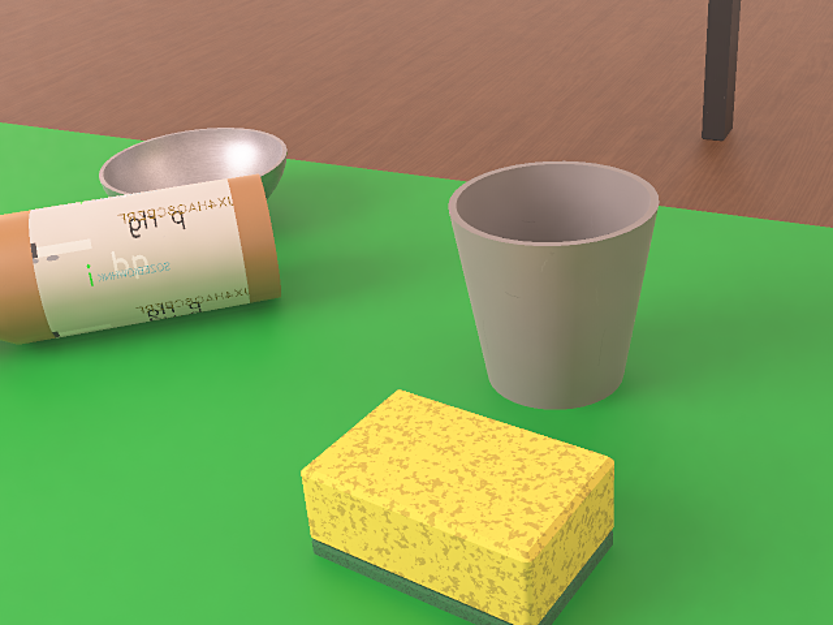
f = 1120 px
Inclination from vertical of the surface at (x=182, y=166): 37 degrees
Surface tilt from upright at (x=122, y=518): 90 degrees
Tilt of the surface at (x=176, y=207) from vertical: 66 degrees
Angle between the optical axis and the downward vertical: 61 degrees
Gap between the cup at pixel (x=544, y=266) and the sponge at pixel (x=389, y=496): 50 millimetres
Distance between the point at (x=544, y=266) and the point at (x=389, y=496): 106 millimetres
